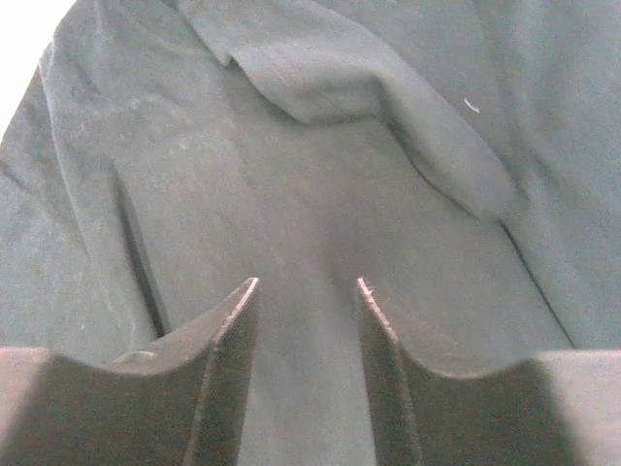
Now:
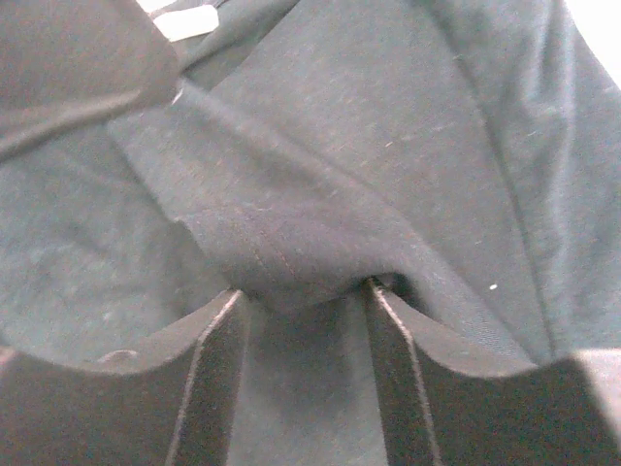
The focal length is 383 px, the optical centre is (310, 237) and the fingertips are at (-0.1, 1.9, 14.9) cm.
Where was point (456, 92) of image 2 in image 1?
out of view
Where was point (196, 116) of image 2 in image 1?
out of view
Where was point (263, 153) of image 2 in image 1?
[291, 13]
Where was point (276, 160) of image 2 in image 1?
[300, 18]
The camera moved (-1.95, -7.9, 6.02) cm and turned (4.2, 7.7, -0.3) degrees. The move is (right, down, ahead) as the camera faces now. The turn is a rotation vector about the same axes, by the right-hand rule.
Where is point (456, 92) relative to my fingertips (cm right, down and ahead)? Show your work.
In image 1: out of view, so can't triangulate
Depth: about 17.6 cm
Right of the camera = (x - centre x) * depth / focal length = (456 - 310) * 17.6 / 383 = 6.7 cm
Down from the camera = (y - centre y) * depth / focal length = (92 - 237) * 17.6 / 383 = -6.7 cm
From the fingertips = (right, down, depth) - fingertips = (6.7, -6.7, 17.6) - (-0.1, 1.9, 14.9) = (6.8, -8.6, 2.7) cm
Between the fingers? no
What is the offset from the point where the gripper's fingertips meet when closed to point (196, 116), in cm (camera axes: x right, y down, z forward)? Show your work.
In image 1: out of view, so can't triangulate
Depth: about 17.6 cm
Right of the camera = (x - centre x) * depth / focal length = (196 - 310) * 17.6 / 383 = -5.2 cm
Down from the camera = (y - centre y) * depth / focal length = (116 - 237) * 17.6 / 383 = -5.6 cm
From the fingertips = (right, down, depth) - fingertips = (-5.2, -5.6, 17.6) - (-0.1, 1.9, 14.9) = (-5.1, -7.5, 2.7) cm
Between the fingers? no
